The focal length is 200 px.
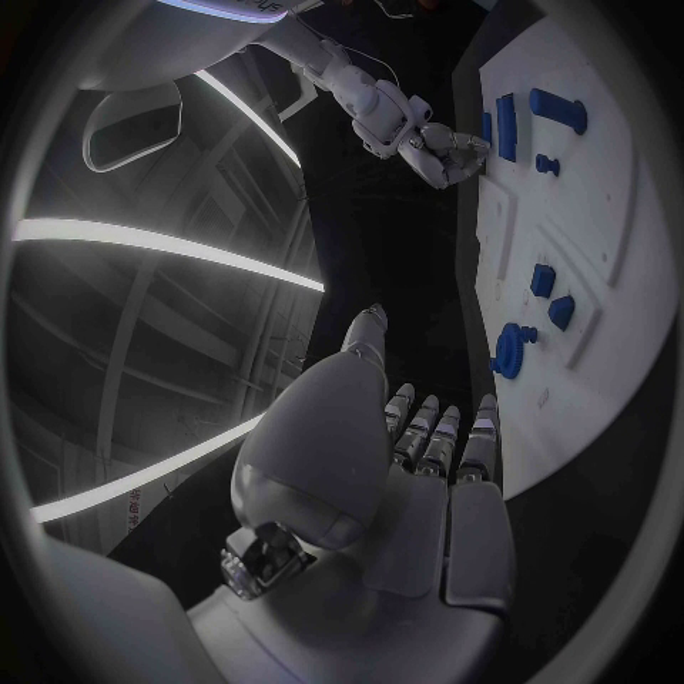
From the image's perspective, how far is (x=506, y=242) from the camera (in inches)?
7.01

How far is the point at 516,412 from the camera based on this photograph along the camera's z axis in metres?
0.161

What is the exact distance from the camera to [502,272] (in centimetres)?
20.0
